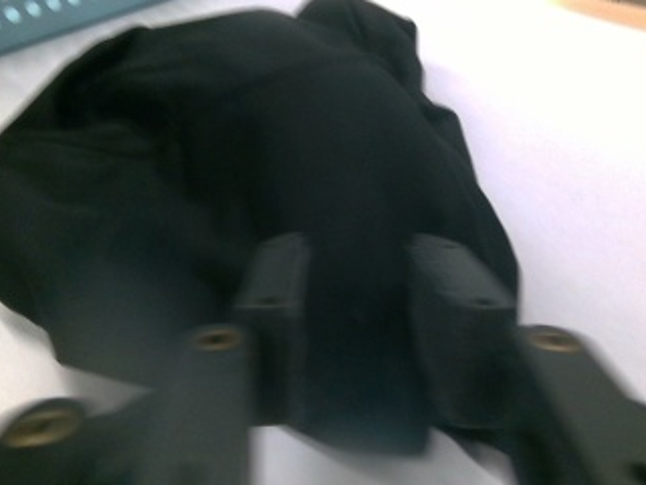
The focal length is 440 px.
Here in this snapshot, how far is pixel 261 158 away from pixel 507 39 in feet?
0.77

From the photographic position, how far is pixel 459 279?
0.272ft

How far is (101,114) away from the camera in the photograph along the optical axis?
19.1cm

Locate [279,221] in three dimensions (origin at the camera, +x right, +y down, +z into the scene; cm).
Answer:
(-1.4, -0.7, 14.3)

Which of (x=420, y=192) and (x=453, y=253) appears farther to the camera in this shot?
(x=420, y=192)

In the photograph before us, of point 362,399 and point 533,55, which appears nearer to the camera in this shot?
point 362,399

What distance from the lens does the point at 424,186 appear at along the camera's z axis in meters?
0.15

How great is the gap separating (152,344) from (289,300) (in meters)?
0.08

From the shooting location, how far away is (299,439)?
0.12 m

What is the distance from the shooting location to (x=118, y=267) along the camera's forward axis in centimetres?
14.6

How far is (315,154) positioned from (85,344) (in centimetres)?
9.8

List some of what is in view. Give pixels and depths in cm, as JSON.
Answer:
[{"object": "cloth", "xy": [196, 152], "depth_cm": 16.7}]

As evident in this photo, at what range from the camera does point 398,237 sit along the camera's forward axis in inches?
5.32

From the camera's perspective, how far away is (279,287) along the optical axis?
0.08m

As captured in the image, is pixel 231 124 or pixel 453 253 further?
pixel 231 124

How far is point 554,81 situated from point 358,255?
0.690ft

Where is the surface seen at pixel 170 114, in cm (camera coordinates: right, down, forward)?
(-6.1, -5.1, 17.5)

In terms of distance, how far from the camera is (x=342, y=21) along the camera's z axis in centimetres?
22.9
